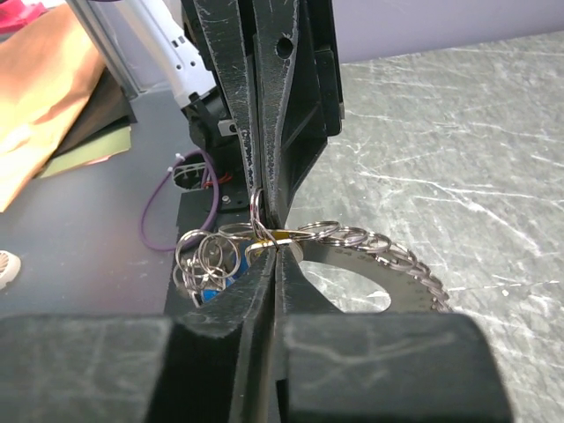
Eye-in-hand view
Question: what depth is the point at (494,280) at
Answer: 0.401 m

Question: what depth is the point at (94,83) at
Answer: 0.778 m

Question: what depth is the point at (132,59) at
Answer: 0.718 m

Question: what depth is the point at (291,148) at
Answer: 0.179 m

Question: what depth is the point at (55,298) at
Answer: 0.480 m

Question: what depth is the point at (452,122) at
Answer: 0.564 m

Question: Give me the depth of the point at (103,355).
Answer: 0.032 m

Question: If I drew a straight line from the point at (94,83) to the point at (494,280), how long would it be?
Answer: 0.861 m

